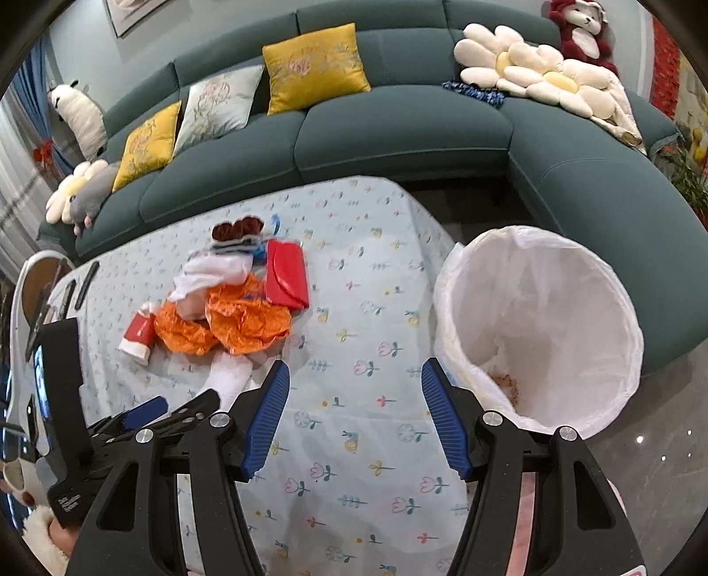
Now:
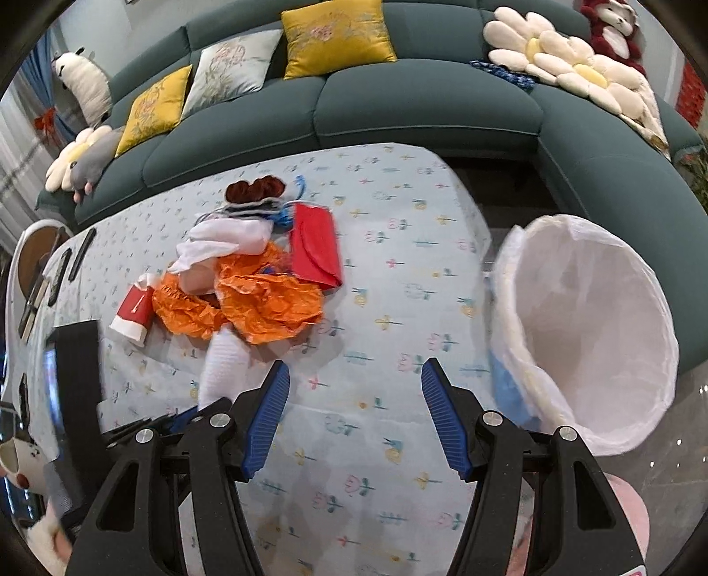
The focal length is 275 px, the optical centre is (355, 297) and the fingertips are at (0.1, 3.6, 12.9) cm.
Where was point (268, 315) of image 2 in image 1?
[246, 332]
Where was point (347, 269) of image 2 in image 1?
[313, 292]
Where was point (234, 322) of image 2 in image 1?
[220, 339]
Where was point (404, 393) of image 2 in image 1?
[359, 393]
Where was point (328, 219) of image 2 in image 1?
[297, 252]
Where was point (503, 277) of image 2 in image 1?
[441, 290]
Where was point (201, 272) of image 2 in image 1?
[194, 300]
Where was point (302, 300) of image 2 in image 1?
[274, 319]
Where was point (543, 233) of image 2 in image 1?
[488, 246]
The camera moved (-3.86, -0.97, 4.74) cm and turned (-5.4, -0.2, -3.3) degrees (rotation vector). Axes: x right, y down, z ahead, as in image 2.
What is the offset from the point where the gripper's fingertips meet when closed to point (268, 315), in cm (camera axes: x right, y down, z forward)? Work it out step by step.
In image 1: (246, 332)
Lens distortion: too large to triangulate
Depth by eye: about 20.8 cm
Right of the camera: about -6.8 cm
Down from the camera: about 1.4 cm
Offset = (right, down, depth) - fingertips = (-6.8, 1.4, 20.8) - (0.1, 3.6, 12.9) = (-6.9, -2.2, 7.9) cm
If I closed now, would that point be between the fingertips? no
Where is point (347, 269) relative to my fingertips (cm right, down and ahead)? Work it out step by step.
In image 1: (313, 292)
Lens distortion: small
Corrected for the turn = (313, 292) rotated by (5.4, 0.2, 3.3) degrees = (315, 264)
Shift in x = 315 - 347 = -32 px
Pixels from centre = 315 - 355 = -40 px
Depth = (focal length * move right - pixels from centre * move ahead) / shift = (275 * (-3.86) - (-40) * 4.74) / (-32) = (-1061.5 - (-189.6)) / (-32) = -871.9 / (-32) = 27.2 cm
Right of the camera = (x - centre x) * depth / focal length = (347 - 355) * 27.2 / 275 = -0.8 cm
Down from the camera = (y - centre y) * depth / focal length = (269 - 297) * 27.2 / 275 = -2.8 cm
Offset = (right, down, depth) - fingertips = (-0.8, -2.8, 27.2) - (0.1, 3.6, 12.9) = (-0.9, -6.4, 14.3) cm
If I closed now, would that point be between the fingertips? no
